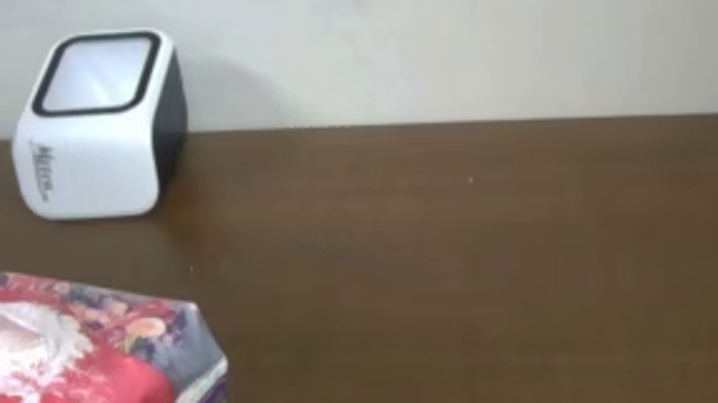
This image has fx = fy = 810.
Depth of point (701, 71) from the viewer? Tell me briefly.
Maybe 23.2 inches.

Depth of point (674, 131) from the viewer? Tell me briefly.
Maybe 22.8 inches.

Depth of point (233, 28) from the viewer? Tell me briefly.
Maybe 24.3 inches.

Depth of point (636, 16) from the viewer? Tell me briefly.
Maybe 22.7 inches.

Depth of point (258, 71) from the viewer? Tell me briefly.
Maybe 24.9 inches.

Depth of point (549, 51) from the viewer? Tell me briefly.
Maybe 23.5 inches.

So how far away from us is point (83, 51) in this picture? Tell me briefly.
22.7 inches.

